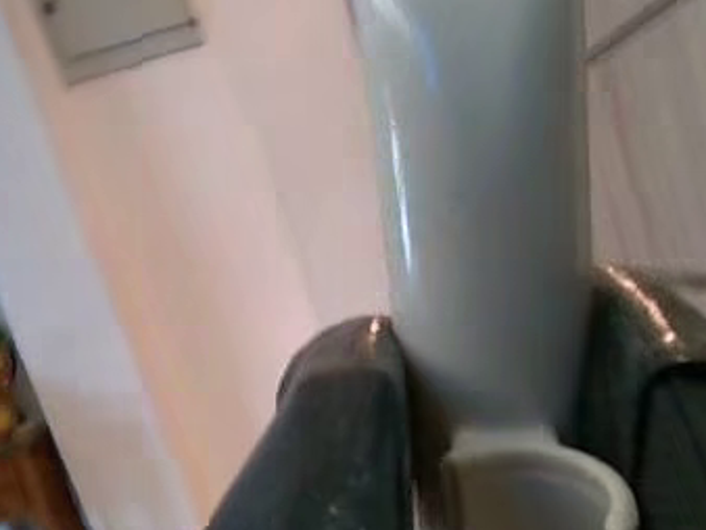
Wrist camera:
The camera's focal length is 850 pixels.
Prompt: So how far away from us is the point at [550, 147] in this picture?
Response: About 2.9 in from the camera.

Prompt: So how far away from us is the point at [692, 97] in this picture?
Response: About 38.0 in from the camera.

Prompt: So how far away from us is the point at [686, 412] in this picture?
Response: About 2.5 in from the camera.

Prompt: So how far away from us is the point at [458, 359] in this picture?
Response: About 3.1 in from the camera.

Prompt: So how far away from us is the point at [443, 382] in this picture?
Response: About 3.1 in from the camera.

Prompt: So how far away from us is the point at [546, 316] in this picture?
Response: About 3.0 in from the camera.

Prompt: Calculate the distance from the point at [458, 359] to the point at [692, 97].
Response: roughly 38.8 in

